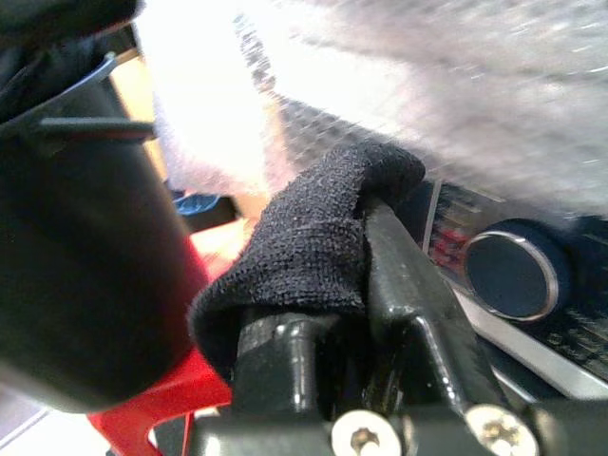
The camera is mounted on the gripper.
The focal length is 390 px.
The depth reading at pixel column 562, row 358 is 16.9 centimeters.
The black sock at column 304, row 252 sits 6.0 centimeters from the camera.
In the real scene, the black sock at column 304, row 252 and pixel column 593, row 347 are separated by 15.6 centimeters, point to point.
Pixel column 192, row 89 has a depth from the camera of 26.7 centimeters.
